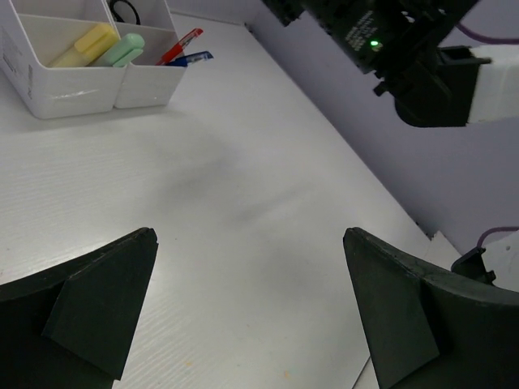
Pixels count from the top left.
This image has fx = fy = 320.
Project the fingertip-to-blue pen near (184,61) vector onto the approach axis: how long is it? Report lengths in cm. Tell me briefly. -> Around 33.3 centimetres forward.
Horizontally speaking, is the blue pen near (184,61) right of the tool tip? -> No
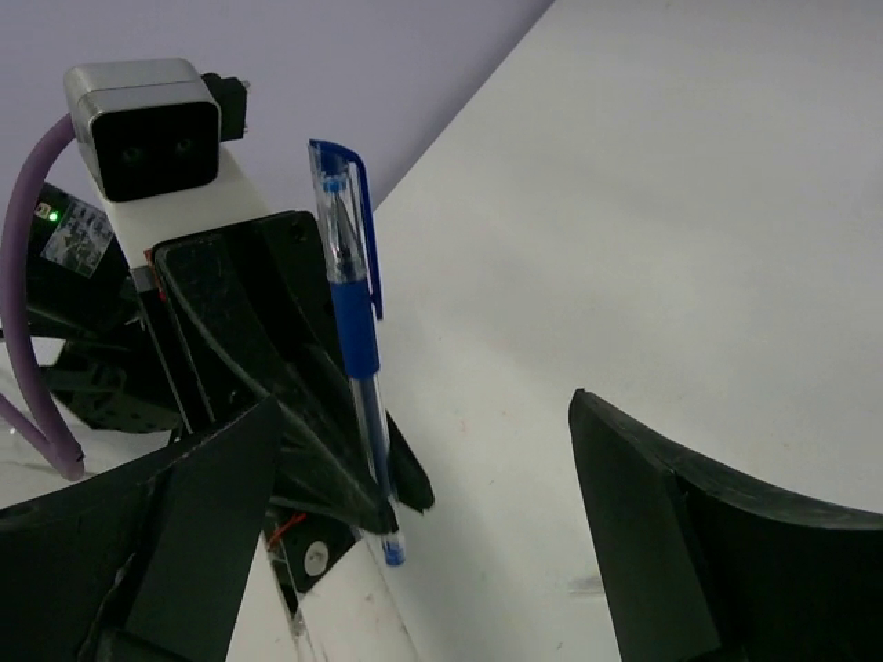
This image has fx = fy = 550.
Project the fingertip-to-blue clip near (338,157) vector onto the approach axis: how long is it? Report lengths in cm. Tell me briefly. -> Around 3.7 centimetres forward.
Horizontally speaking, is the blue clip near (338,157) right of the tool tip? -> No
